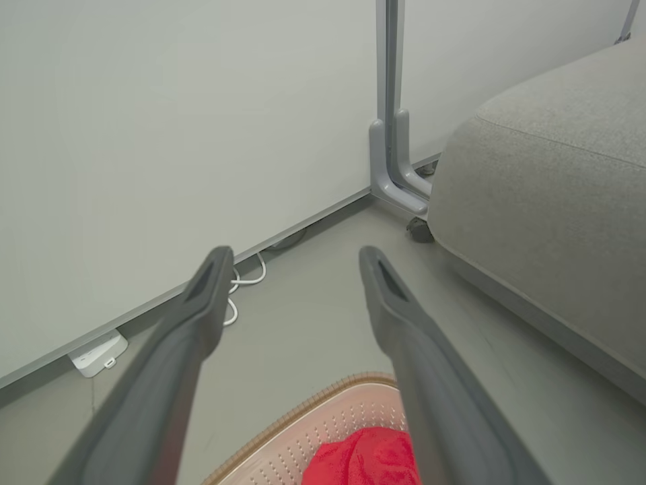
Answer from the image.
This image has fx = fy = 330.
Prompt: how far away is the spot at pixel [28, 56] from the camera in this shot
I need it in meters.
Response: About 0.35m

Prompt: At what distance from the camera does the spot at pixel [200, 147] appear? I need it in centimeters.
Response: About 53cm

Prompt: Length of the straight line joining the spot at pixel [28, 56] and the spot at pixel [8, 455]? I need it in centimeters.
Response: About 62cm

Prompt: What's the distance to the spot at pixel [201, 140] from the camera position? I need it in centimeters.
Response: About 52cm

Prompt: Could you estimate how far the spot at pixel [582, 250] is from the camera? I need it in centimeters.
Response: About 38cm

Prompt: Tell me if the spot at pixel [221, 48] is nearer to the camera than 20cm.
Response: No

